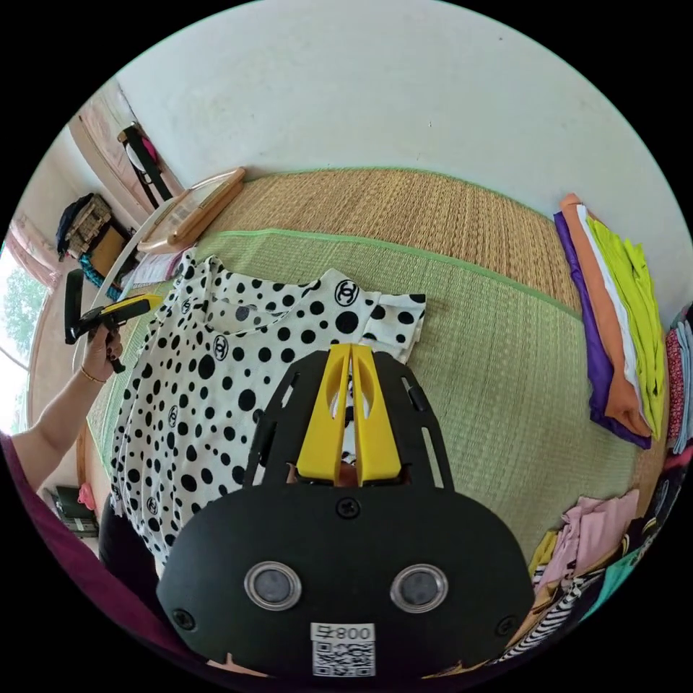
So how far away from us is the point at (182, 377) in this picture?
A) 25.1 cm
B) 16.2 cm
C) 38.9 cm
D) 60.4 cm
A) 25.1 cm
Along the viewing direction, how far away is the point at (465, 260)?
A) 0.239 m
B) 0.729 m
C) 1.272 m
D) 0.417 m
A) 0.239 m
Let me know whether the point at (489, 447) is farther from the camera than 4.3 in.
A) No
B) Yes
B) Yes
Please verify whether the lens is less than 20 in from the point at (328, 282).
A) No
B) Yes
B) Yes
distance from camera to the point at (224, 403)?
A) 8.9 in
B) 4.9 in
A) 8.9 in
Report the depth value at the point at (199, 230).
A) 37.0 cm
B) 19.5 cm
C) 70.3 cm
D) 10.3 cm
A) 37.0 cm
